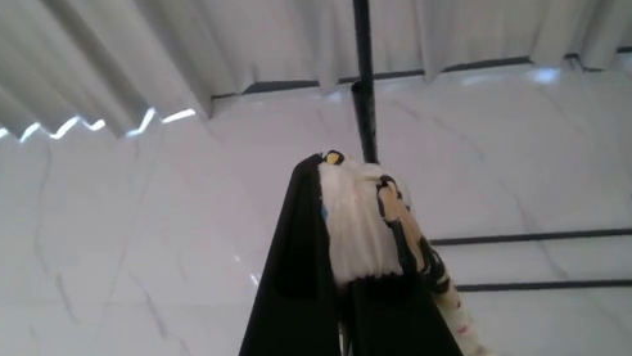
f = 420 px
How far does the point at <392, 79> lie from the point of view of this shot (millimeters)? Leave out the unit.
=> 1660
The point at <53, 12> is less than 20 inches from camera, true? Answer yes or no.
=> No.
